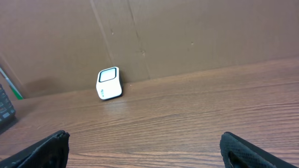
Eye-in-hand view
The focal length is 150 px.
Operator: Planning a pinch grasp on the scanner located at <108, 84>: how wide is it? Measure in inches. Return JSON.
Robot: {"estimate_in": 3.7}
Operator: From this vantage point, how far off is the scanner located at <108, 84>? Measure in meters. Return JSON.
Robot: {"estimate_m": 0.555}
